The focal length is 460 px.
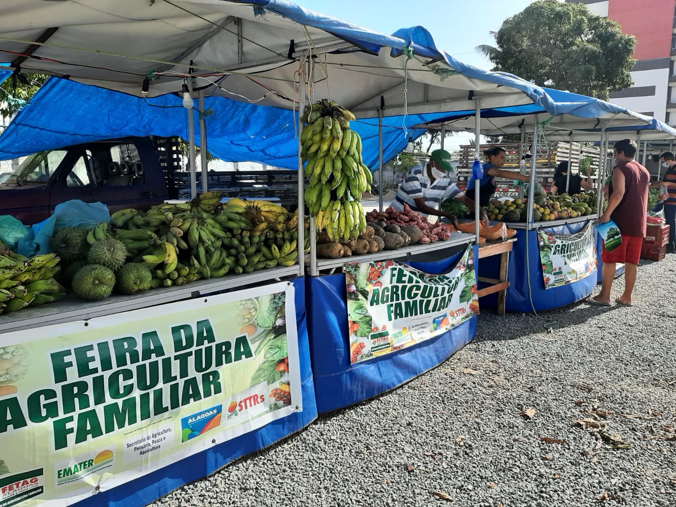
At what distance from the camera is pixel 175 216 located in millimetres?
3525

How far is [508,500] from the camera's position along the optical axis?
2.85 metres

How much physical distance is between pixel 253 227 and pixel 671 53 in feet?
169

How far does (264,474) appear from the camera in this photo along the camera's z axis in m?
3.05

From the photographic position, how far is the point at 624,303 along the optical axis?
7016mm

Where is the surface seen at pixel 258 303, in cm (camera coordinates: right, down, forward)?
(-56, 35, 324)

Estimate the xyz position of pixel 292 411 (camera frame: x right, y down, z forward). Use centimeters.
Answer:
(-34, 117, 341)

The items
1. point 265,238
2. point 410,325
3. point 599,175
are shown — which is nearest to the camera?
point 265,238

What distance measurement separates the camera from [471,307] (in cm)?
532

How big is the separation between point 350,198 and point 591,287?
5484mm

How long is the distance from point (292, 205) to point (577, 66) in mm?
26222

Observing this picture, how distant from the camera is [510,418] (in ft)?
12.5

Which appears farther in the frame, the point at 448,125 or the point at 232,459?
the point at 448,125

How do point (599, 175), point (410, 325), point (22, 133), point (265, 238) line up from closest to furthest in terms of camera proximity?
point (265, 238) < point (410, 325) < point (22, 133) < point (599, 175)

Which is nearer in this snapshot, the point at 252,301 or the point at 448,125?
the point at 252,301

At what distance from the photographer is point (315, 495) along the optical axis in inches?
113

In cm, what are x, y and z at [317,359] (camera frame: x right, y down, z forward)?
(-16, 84, 366)

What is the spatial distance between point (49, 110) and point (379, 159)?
471 centimetres

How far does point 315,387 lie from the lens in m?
3.68

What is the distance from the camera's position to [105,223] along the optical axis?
121 inches

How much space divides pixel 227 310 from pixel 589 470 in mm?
2694

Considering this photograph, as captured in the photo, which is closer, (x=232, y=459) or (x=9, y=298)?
(x=9, y=298)

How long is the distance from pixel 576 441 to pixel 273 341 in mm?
2408
